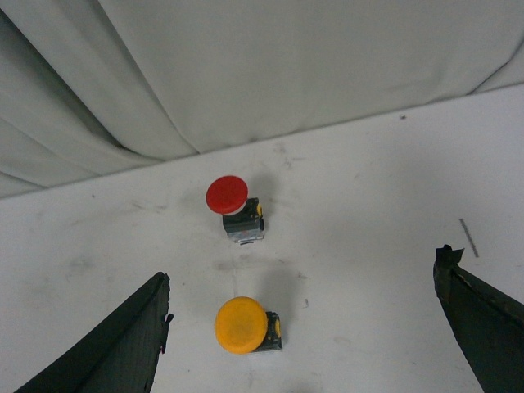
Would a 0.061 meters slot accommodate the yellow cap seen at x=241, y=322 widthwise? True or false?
True
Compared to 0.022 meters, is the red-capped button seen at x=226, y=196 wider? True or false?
True
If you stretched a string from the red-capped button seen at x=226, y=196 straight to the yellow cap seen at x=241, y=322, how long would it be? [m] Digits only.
0.108
